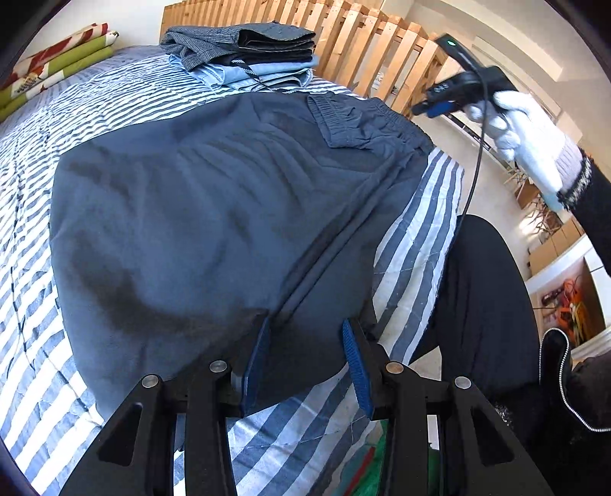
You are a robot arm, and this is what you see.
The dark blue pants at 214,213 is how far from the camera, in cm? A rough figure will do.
The depth is 14 centimetres.
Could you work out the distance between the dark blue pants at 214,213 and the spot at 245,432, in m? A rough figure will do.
Around 0.13 metres.
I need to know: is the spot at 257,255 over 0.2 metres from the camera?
No
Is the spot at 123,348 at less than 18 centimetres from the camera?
Yes
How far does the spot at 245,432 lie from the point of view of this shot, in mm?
Depth: 93 millimetres.
